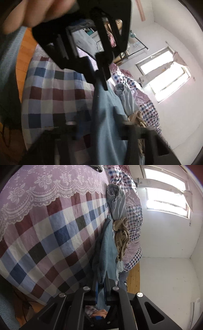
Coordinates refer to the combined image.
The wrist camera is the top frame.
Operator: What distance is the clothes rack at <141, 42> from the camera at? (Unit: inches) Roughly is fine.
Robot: 53 in.
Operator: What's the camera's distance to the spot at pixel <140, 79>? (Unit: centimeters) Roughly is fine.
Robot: Close to 124 cm.
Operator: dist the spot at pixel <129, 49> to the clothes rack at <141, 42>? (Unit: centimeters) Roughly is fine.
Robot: My estimate is 34 cm.
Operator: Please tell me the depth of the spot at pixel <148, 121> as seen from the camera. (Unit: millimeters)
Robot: Close to 775 mm.
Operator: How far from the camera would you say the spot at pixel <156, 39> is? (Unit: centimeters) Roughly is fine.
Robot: I'd estimate 133 cm.
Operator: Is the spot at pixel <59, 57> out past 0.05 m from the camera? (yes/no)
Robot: yes
